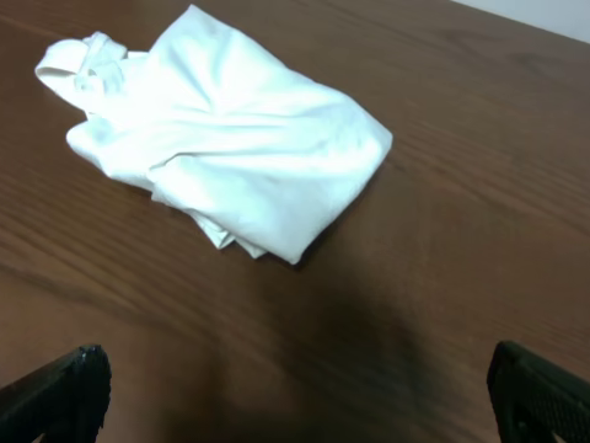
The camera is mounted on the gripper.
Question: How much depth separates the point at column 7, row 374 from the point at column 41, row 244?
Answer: Approximately 0.043 m.

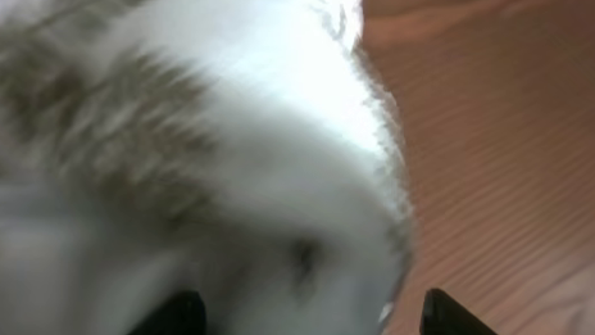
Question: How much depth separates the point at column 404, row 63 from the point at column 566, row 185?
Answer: Approximately 0.035 m.

